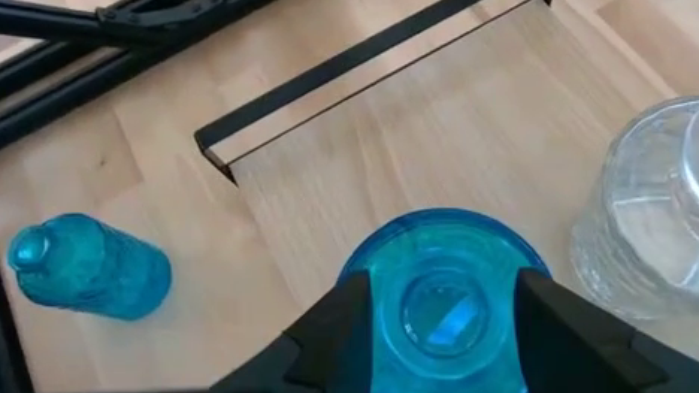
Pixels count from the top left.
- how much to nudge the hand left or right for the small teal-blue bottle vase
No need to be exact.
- Around 213 millimeters to the left.
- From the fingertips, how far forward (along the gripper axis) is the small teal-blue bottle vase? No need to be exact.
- Looks like 180 millimeters.
